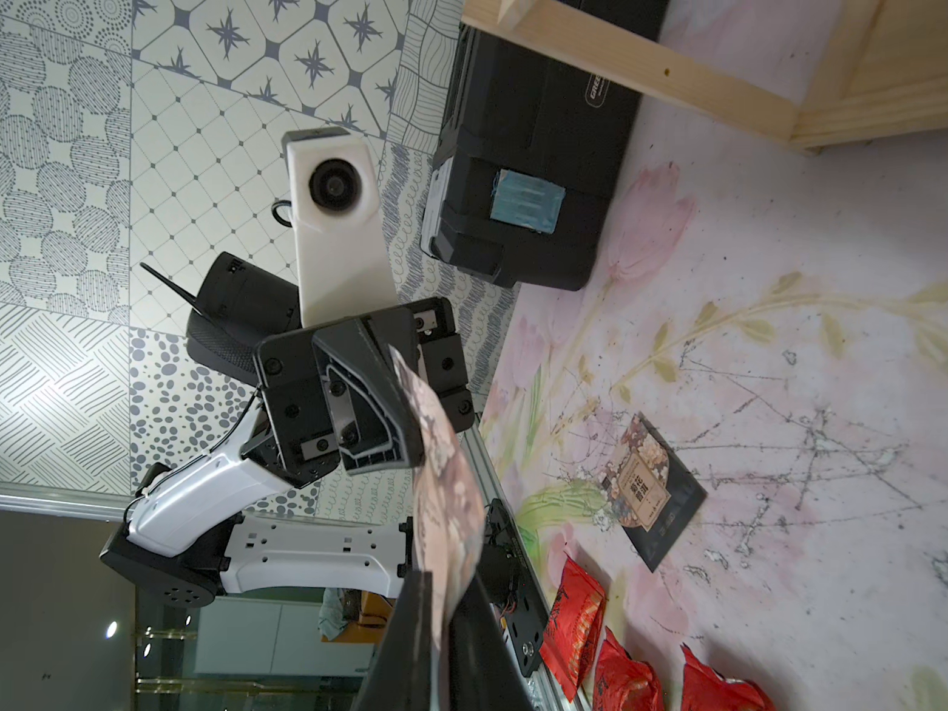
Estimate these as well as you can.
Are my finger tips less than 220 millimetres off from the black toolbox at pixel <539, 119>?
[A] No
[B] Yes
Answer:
[A]
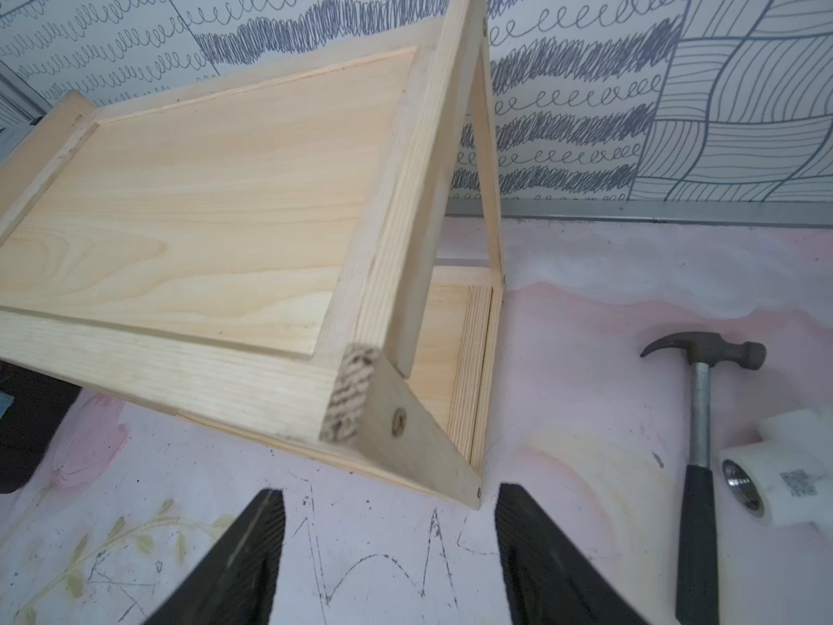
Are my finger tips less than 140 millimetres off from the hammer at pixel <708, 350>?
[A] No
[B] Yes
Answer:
[A]
